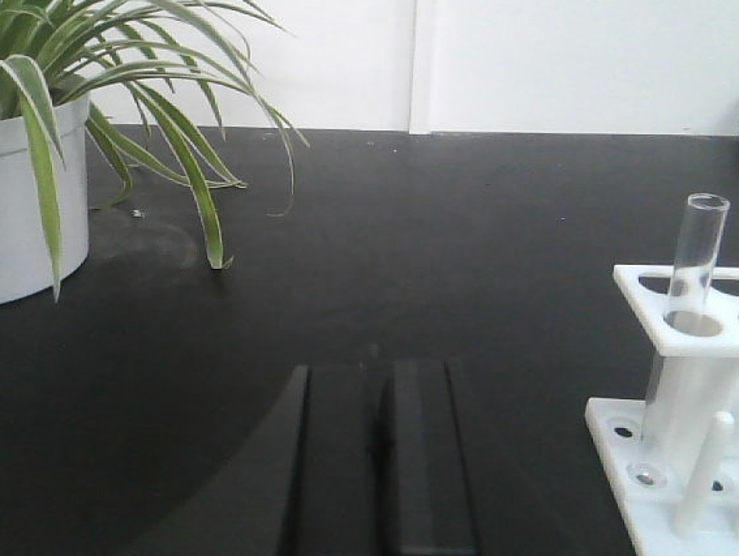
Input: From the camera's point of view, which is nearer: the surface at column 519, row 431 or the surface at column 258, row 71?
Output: surface at column 519, row 431
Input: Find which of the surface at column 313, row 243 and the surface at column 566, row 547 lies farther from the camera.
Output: surface at column 313, row 243
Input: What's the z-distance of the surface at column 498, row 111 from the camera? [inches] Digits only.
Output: 32.9
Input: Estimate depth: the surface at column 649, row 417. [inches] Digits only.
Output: 12.7
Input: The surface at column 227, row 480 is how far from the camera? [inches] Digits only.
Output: 3.3
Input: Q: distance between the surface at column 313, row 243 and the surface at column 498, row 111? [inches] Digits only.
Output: 16.1
